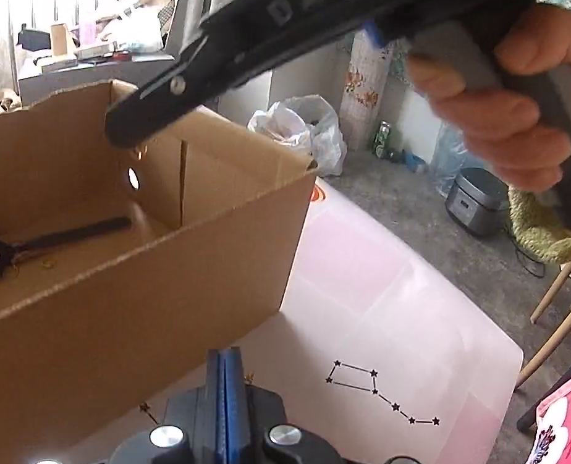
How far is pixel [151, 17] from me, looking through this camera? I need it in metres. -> 1.278 metres
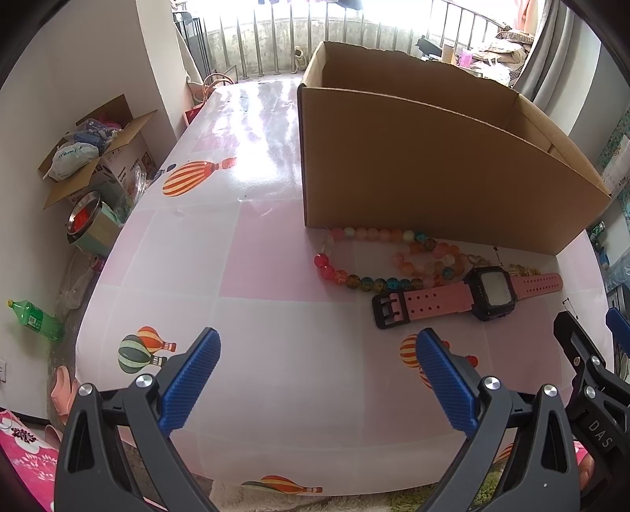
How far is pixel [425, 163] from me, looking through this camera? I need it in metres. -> 0.130 metres
